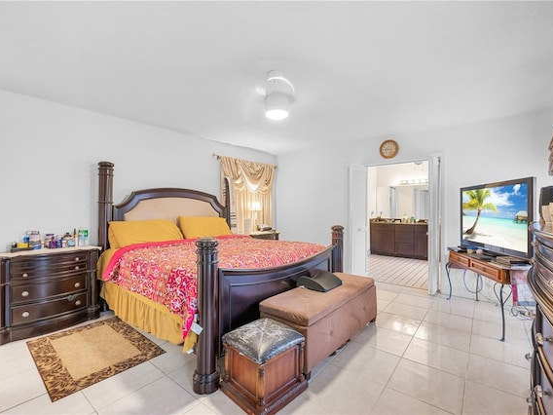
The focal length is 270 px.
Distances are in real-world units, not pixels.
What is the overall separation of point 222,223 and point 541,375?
156 inches

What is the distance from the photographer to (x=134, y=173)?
3.89m

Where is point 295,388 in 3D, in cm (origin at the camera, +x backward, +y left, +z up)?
(-182, -13, -122)

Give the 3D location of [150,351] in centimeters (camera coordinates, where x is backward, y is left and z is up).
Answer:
(-245, 111, -127)

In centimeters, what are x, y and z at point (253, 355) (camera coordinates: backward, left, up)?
(-164, 13, -89)

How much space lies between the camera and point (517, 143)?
3.34m

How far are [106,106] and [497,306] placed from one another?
5472mm

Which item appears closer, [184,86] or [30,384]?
[30,384]

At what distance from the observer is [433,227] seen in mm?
3953

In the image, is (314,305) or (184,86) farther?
(184,86)

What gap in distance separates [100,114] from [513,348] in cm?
516

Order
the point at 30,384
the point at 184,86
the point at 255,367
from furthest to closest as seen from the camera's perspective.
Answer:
1. the point at 184,86
2. the point at 30,384
3. the point at 255,367

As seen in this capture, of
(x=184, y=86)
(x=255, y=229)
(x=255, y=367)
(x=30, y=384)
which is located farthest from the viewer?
(x=255, y=229)

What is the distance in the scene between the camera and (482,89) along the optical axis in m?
2.67

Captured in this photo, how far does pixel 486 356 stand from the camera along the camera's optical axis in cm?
224

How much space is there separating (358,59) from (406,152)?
252 centimetres

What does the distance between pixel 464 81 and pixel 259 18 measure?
2055mm

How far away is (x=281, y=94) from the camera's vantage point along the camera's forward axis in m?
2.63

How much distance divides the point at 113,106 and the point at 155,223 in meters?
1.51

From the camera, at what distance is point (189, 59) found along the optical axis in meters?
2.25

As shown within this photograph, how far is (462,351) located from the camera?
234 cm

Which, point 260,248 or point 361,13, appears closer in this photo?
point 361,13

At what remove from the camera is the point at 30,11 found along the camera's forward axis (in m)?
1.74
